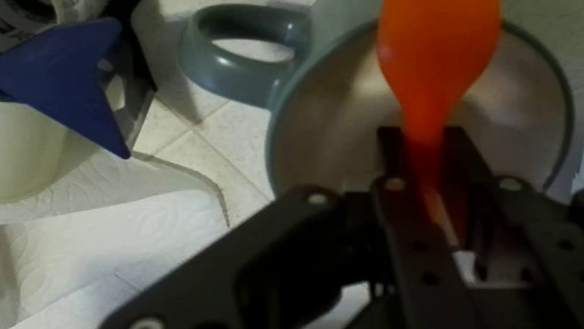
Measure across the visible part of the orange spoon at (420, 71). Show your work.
Physical size ≈ 2.7 cm
Opposite edges: (378, 63), (472, 82)
Apparent size = √((472 - 378)² + (82 - 63)²) = 96 px
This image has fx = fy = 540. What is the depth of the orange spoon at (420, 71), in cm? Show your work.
Distance = focal length · physical size / apparent size = 540 · 2.7 / 96 = 15.2 cm
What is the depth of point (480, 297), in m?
0.092
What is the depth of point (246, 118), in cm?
27.7
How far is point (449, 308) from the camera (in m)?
0.080
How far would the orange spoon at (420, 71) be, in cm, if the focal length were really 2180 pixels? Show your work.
Distance = focal length · physical size / apparent size = 2180 · 2.7 / 96 = 61.3 cm
